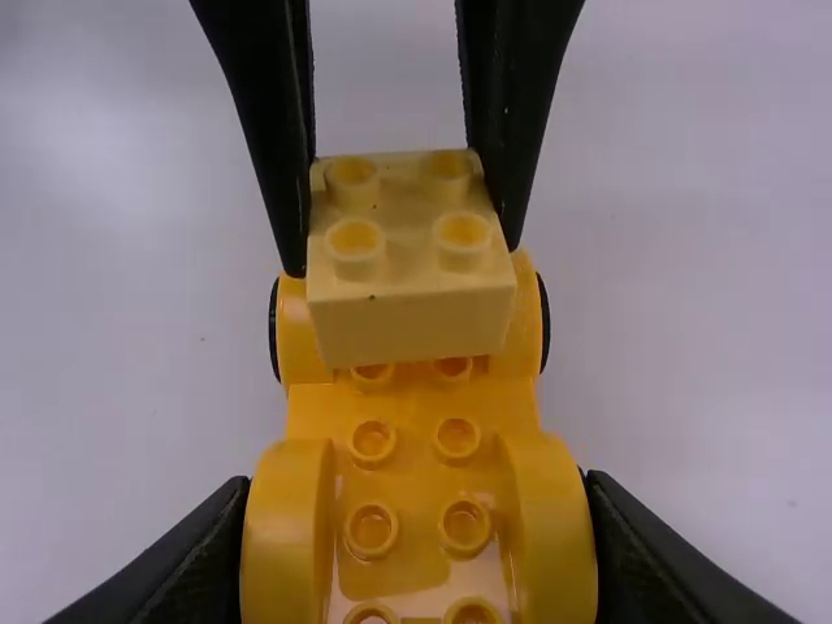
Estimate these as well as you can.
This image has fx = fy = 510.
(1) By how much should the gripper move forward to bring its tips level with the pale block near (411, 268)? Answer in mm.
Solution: Close to 8 mm.
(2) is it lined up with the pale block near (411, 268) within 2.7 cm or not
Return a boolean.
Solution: False
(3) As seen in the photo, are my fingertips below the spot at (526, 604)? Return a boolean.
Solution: False.
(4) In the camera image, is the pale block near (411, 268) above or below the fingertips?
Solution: The pale block near (411, 268) appears above the fingertips in the camera image.
